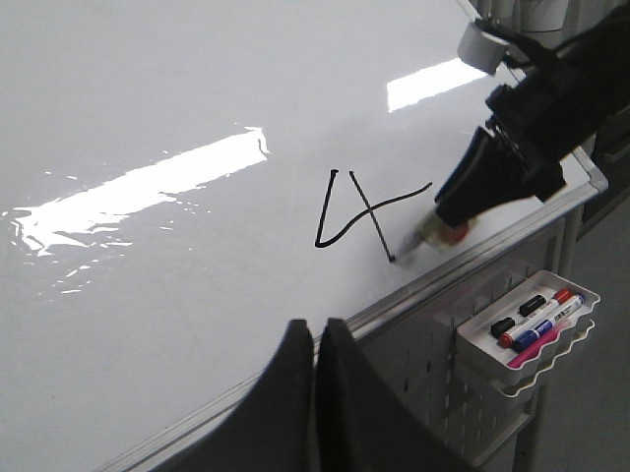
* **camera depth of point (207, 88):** 18 inches
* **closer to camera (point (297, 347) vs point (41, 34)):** point (297, 347)
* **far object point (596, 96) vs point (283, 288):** point (283, 288)
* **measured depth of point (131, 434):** 12 inches
